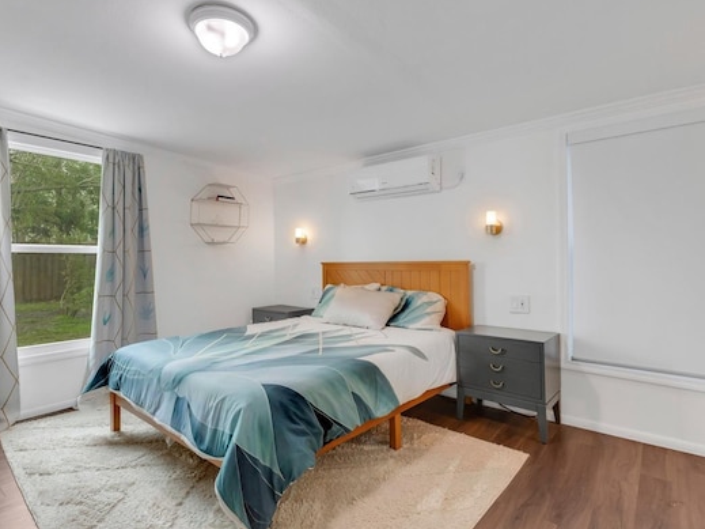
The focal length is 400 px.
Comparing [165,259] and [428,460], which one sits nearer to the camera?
[428,460]

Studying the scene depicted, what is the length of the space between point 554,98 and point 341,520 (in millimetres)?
2810

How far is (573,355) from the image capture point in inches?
121

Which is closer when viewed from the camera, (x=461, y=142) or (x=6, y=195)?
(x=6, y=195)

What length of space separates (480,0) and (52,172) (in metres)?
3.37

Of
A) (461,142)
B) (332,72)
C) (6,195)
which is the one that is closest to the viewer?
(332,72)

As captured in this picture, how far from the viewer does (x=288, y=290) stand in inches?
192

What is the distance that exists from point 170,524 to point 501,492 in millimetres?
1612

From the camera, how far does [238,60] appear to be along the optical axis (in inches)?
82.7

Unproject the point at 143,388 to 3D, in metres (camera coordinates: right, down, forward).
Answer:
(-1.20, 0.71, 2.23)

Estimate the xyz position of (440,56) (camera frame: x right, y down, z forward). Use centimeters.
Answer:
(46, -111, 216)

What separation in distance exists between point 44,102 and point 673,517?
14.1 ft

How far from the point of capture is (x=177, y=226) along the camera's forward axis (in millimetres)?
3932

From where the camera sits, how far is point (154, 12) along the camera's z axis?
1679 mm

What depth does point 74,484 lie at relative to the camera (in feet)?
6.69

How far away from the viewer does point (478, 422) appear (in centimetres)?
308

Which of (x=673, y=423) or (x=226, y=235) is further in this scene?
(x=226, y=235)

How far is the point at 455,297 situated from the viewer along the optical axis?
348cm

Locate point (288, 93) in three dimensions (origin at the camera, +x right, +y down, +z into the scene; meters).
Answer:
(-0.42, -1.10, 2.53)

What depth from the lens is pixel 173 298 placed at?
389cm

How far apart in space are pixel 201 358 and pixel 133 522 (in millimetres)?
812

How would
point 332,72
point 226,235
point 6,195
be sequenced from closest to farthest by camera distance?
point 332,72, point 6,195, point 226,235

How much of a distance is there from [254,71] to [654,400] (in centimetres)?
326
